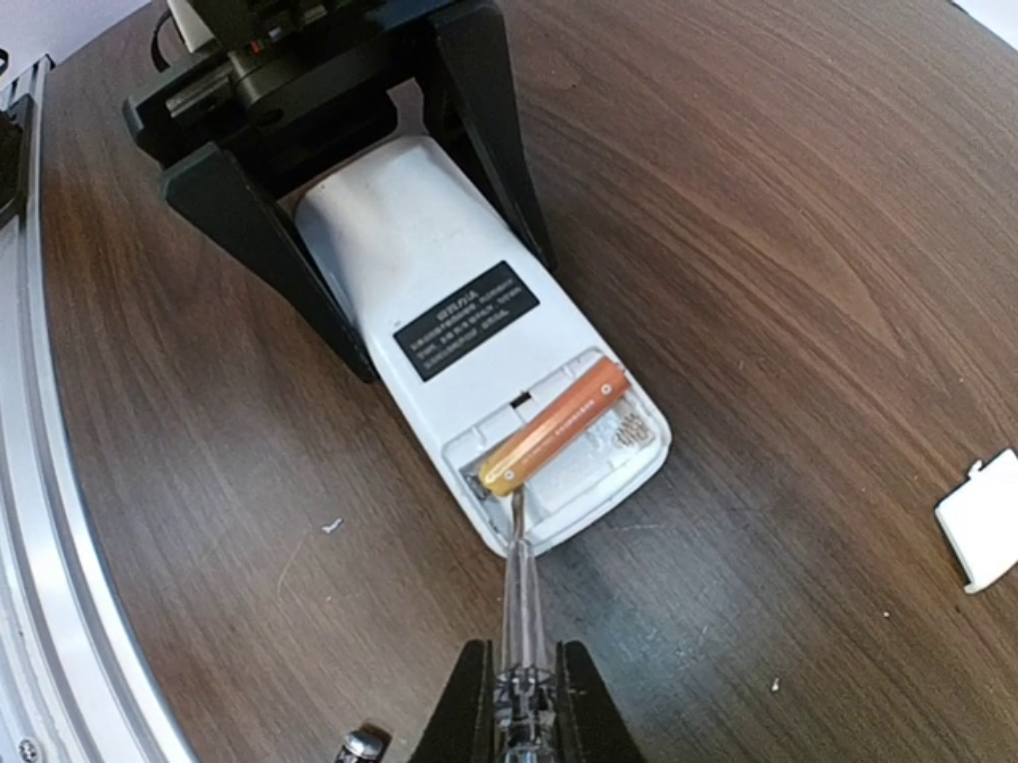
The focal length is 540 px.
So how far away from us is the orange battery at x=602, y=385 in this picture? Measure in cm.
About 12.8 centimetres
